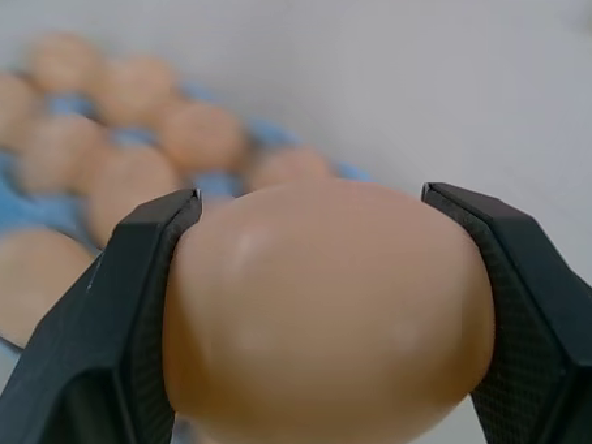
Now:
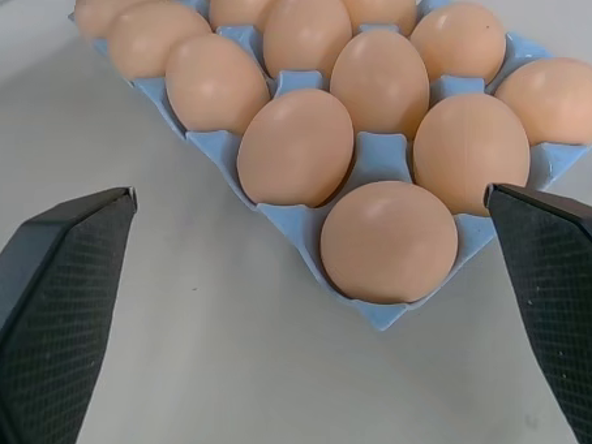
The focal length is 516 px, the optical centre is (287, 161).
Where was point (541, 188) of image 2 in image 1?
hidden
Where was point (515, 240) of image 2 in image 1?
on the gripper
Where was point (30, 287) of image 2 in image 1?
on the gripper
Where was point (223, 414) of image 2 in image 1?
out of view
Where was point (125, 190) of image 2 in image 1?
on the gripper
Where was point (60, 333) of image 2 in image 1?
on the gripper
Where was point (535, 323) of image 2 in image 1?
on the gripper
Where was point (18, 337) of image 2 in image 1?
on the gripper
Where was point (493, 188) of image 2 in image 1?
on the gripper
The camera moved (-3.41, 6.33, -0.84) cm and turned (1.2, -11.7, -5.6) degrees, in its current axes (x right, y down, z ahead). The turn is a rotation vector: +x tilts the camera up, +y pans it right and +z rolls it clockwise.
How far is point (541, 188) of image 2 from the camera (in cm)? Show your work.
In image 1: hidden, so can't triangulate
Depth by eye ≈ 17.8 cm
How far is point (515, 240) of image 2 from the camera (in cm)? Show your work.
In image 1: it moves with the camera, so can't triangulate
Depth by eye ≈ 9.3 cm
